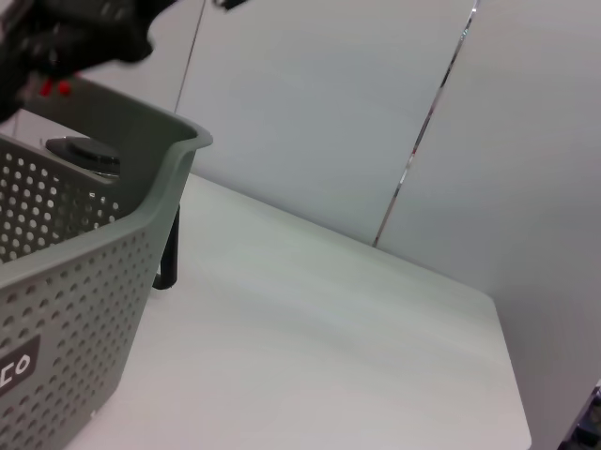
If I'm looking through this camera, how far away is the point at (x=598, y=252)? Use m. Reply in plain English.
The distance between the lens and the point at (x=598, y=252) is 0.83 m.
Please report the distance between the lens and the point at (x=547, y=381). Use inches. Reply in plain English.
In camera coordinates, the point at (x=547, y=381) has a depth of 36 in.
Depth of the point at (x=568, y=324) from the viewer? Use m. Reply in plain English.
Along the camera's viewing axis, the point at (x=568, y=324) is 0.87 m out.
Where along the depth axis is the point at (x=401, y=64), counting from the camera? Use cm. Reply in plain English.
From the lens, the point at (x=401, y=64) is about 82 cm away.
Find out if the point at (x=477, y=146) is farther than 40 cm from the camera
Yes
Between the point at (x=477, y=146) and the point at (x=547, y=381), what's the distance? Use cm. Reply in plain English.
The distance of the point at (x=477, y=146) from the point at (x=547, y=381) is about 39 cm.
